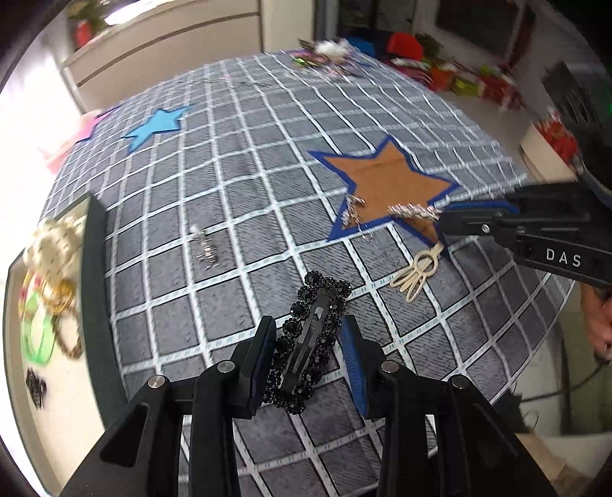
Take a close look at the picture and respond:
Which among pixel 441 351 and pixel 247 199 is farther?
pixel 247 199

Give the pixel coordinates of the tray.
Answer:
(96, 245)

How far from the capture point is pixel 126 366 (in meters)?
0.121

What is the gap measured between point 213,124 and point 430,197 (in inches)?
10.43

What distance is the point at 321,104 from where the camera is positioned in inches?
10.49

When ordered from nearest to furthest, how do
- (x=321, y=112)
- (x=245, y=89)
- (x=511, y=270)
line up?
1. (x=511, y=270)
2. (x=321, y=112)
3. (x=245, y=89)

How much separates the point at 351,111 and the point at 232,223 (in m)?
0.220

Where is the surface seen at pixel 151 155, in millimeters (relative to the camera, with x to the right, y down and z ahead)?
(-192, -130, 220)

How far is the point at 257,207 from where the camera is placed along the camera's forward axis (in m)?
0.182

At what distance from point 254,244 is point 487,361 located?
0.657ft

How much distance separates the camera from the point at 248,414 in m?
0.064

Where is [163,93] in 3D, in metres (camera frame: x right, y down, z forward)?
(-0.298, -0.345, 0.322)

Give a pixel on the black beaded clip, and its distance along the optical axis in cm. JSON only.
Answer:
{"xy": [310, 344], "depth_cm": 12.0}

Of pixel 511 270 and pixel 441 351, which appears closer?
pixel 441 351

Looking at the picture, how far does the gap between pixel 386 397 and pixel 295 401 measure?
0.061 meters

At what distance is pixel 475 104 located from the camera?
1641mm

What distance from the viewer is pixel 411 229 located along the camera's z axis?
7.03 inches

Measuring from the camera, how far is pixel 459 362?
0.133m

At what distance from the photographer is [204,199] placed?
0.610ft
